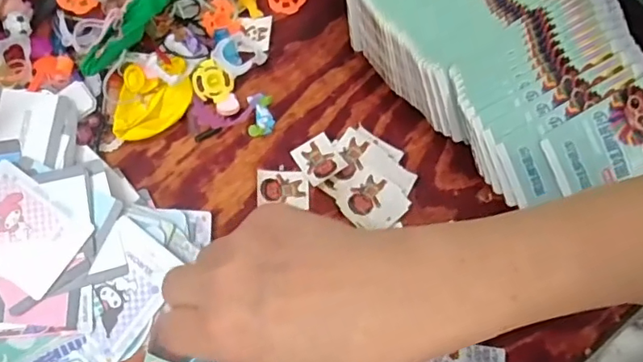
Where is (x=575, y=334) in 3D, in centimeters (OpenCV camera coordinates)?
(17.4, 10.8, 40.3)

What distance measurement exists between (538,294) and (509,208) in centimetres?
18.7

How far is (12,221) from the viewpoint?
1.150 feet

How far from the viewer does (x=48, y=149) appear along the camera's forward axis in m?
0.376

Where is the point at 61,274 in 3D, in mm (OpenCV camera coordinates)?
(-179, 64, 346)

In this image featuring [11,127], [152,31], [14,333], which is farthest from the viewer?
[152,31]

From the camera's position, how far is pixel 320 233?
235mm

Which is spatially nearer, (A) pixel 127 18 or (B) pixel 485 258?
(B) pixel 485 258

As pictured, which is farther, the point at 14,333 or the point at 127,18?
the point at 127,18

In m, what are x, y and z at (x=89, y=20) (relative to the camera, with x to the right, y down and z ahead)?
(-0.178, -0.123, 0.395)

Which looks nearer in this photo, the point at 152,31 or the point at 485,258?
the point at 485,258

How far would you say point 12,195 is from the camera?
1.167 feet

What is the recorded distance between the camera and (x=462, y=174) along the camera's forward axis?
42.4cm

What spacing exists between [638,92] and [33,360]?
1.535 feet

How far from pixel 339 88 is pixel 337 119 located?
1.07 inches

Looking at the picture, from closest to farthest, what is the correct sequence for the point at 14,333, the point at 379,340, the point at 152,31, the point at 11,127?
the point at 379,340 < the point at 14,333 < the point at 11,127 < the point at 152,31

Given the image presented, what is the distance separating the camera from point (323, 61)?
0.439m

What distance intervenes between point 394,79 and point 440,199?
0.096 m

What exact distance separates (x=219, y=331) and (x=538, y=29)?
31.7 cm

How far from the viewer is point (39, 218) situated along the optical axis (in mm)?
354

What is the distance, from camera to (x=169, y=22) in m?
0.423

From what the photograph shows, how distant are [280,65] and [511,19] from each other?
16.8 cm

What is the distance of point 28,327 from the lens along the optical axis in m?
0.340
